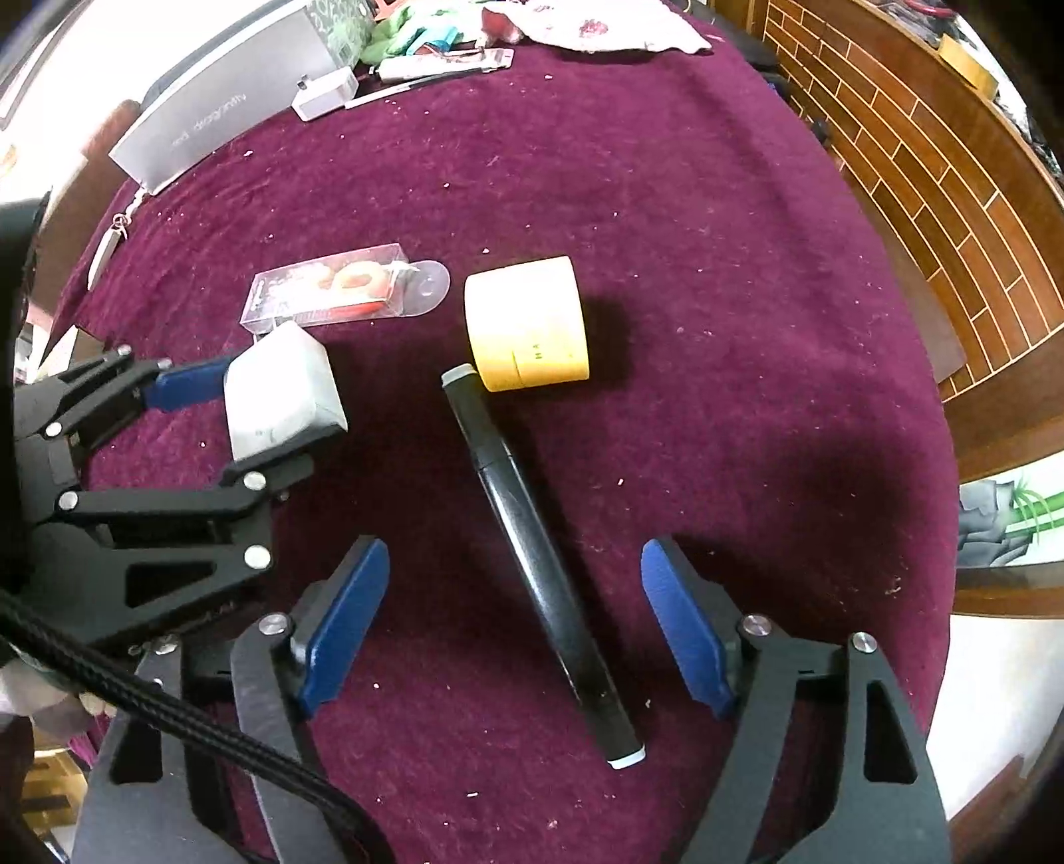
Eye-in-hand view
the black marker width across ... 1.3 cm
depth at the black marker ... 11.6 cm
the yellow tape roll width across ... 3.3 cm
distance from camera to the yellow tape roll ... 11.1 cm
